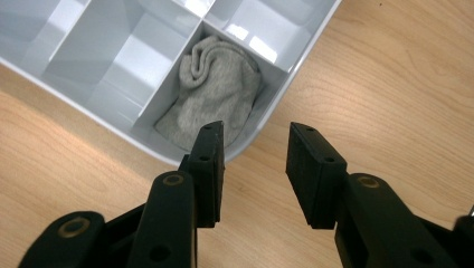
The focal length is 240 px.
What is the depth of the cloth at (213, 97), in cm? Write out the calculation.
Real size ~ 5.1 cm
Edges: (180, 84), (248, 112)
Size in the image = sqrt((248 - 180)**2 + (112 - 84)**2) = 74 px
Depth = focal length * real size / size in the image = 240 * 5.1 / 74 = 16.5 cm
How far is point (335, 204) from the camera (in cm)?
7.7
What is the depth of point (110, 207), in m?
0.195
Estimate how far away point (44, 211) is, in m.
0.194
